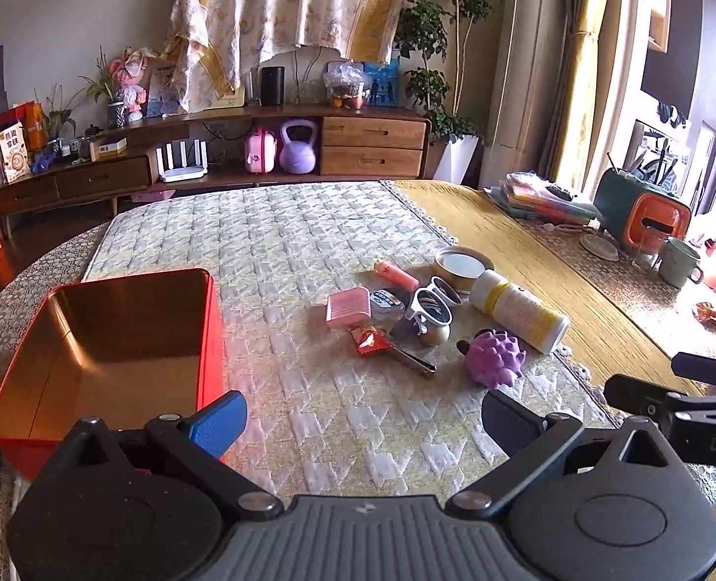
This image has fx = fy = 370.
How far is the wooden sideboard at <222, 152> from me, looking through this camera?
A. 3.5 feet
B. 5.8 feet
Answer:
B. 5.8 feet
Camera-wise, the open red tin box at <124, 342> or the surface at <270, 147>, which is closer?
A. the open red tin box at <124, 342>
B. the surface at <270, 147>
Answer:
A. the open red tin box at <124, 342>
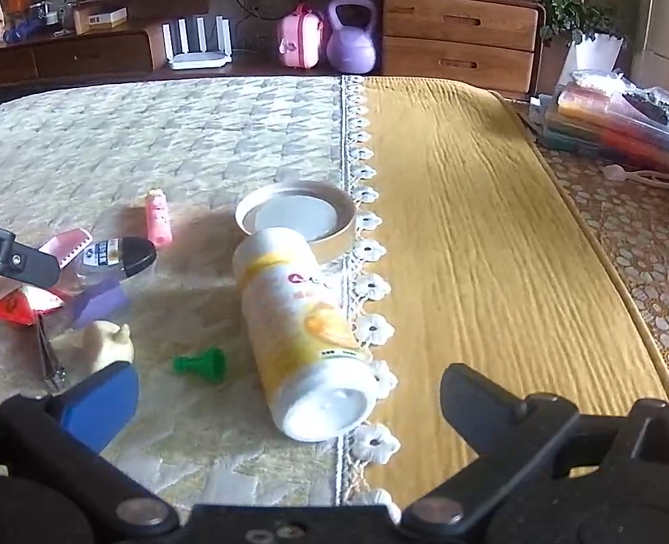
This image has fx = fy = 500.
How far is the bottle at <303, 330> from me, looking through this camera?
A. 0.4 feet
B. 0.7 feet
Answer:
B. 0.7 feet
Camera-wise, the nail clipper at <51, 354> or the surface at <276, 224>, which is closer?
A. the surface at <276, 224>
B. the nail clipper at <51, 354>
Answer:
B. the nail clipper at <51, 354>
